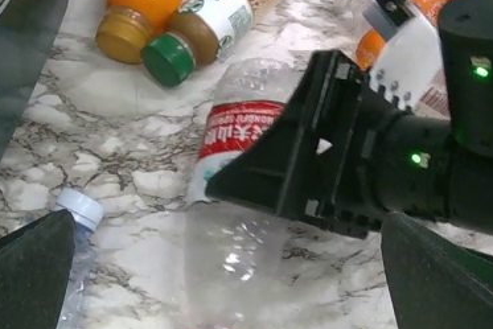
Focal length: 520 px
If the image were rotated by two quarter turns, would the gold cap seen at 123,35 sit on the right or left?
Right.

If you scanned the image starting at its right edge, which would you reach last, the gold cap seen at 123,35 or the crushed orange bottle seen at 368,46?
The gold cap.

